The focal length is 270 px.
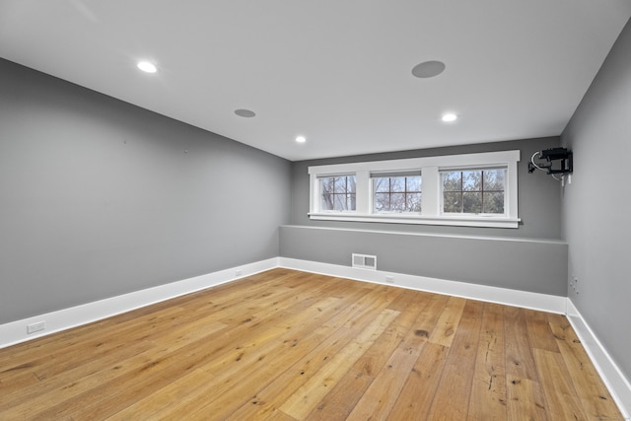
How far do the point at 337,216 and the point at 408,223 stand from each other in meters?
1.31

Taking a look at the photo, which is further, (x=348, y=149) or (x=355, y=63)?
(x=348, y=149)

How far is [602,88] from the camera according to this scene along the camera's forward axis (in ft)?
6.13

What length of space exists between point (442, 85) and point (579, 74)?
36.8 inches

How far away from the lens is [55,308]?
236 centimetres

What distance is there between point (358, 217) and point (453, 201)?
1.54 metres

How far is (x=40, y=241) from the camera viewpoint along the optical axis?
2268 mm

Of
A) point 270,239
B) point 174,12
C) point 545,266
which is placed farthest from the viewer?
point 270,239

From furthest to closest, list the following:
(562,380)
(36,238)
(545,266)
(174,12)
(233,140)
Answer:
(233,140)
(545,266)
(36,238)
(562,380)
(174,12)

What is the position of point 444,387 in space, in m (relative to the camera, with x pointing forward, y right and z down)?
(1.72, 0.83, 1.14)

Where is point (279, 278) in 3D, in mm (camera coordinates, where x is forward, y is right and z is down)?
(4312, -582, 1100)

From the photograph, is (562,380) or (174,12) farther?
(562,380)

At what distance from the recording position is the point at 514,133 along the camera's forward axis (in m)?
3.36

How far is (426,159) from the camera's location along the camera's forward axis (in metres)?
4.17

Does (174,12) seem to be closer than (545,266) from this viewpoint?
Yes

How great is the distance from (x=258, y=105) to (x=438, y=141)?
2569 mm

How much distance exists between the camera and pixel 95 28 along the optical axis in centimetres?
165

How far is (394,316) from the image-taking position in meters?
2.85

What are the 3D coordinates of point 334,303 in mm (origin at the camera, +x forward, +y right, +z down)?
(3250, 234, 1130)

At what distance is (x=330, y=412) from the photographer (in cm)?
149

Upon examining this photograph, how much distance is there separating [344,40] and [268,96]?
3.46 feet

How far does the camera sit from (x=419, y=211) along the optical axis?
4379mm

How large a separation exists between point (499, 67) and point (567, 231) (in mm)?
2268
